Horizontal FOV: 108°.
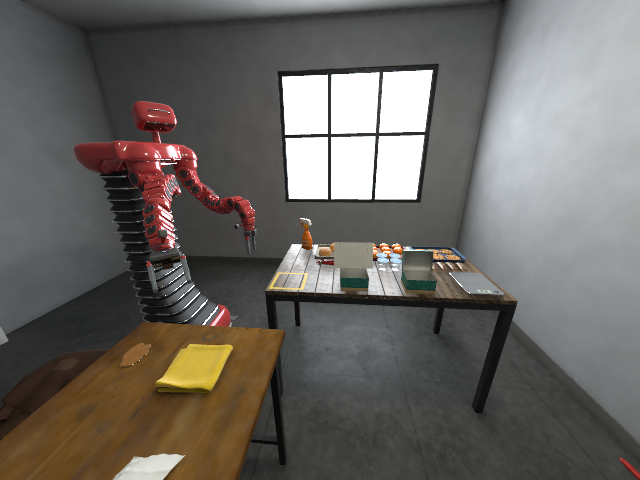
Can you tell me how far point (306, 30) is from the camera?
91.66 inches

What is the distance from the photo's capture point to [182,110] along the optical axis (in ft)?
8.81

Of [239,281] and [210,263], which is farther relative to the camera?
[210,263]

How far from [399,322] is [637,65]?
6.640 ft

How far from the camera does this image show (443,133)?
2.52 meters

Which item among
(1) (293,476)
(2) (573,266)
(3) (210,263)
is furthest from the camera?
(3) (210,263)

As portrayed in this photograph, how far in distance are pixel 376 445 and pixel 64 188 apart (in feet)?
11.45

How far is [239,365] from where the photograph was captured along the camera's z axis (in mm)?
755

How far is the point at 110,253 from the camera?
2849 millimetres

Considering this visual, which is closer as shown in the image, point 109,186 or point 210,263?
point 109,186

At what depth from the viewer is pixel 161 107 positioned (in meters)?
1.26

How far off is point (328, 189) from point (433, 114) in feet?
4.49

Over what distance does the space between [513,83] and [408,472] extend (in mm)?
2863

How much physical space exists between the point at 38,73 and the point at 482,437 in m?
4.39

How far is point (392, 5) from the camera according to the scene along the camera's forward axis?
215.4 centimetres

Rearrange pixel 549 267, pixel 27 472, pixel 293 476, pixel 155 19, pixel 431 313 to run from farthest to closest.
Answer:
1. pixel 155 19
2. pixel 431 313
3. pixel 549 267
4. pixel 293 476
5. pixel 27 472

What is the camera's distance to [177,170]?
1.50m

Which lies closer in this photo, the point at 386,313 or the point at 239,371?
the point at 239,371

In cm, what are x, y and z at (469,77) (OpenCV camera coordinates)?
(150.1, -163.1, 233.4)

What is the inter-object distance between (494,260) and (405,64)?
6.950 ft

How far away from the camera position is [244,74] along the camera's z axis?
2.51m

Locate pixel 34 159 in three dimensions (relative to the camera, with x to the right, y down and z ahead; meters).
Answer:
(-2.615, -0.737, 2.129)

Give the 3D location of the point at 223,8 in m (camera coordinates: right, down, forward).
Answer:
(-0.899, -2.157, 2.167)
